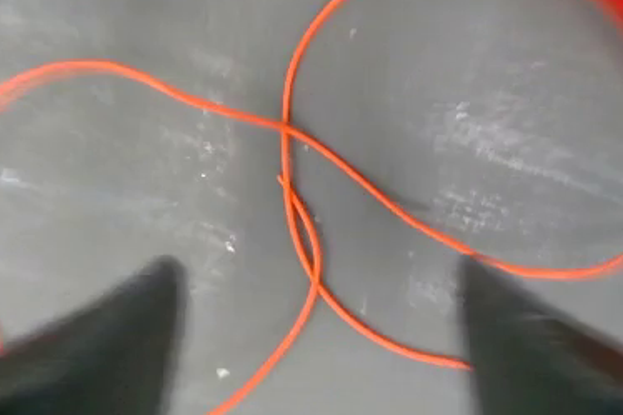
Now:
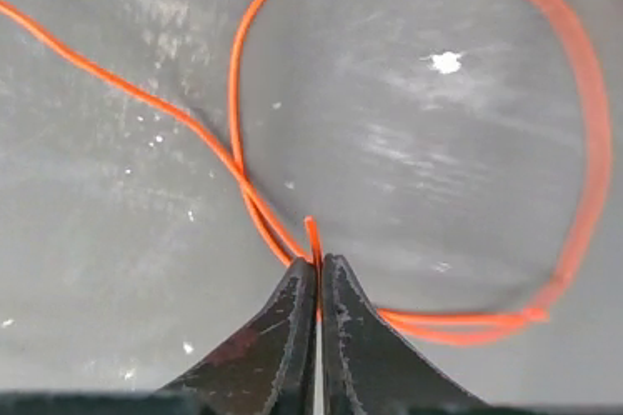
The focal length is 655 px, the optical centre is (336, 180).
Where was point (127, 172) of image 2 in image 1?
[174, 205]
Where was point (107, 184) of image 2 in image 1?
[157, 215]
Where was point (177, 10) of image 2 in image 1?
[222, 66]
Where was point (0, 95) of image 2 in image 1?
[73, 136]
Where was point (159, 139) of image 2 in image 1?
[203, 175]
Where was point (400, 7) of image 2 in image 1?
[411, 63]
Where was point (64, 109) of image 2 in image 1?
[124, 148]
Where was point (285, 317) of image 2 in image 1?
on the gripper
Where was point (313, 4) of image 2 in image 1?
[337, 60]
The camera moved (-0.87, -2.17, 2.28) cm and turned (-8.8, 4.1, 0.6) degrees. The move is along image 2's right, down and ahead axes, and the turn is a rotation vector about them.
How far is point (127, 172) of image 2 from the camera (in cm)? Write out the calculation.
Same point in image 1: (174, 205)
Lens distortion: small
Without the rotation = (174, 205) rotated by (8.8, -4.1, -0.6) degrees = (122, 105)
Shift in y = 105 - 172 = -67 px
Pixels from centre = 105 - 180 = -75 px
Depth = (focal length · move down - pixels from centre · move ahead) / shift = (655 · (-2.17) - (-75) · 2.28) / (-67) = (-1421.35 - (-171)) / (-67) = -1250.35 / (-67) = 18.7 cm
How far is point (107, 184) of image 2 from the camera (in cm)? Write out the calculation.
Same point in image 1: (157, 215)
Lens distortion: small
Without the rotation = (157, 215) rotated by (8.8, -4.1, -0.6) degrees = (105, 116)
Shift in y = 116 - 184 = -68 px
Pixels from centre = 116 - 180 = -64 px
Depth = (focal length · move down - pixels from centre · move ahead) / shift = (655 · (-2.17) - (-64) · 2.28) / (-68) = (-1421.35 - (-145.92)) / (-68) = -1275.43 / (-68) = 18.8 cm
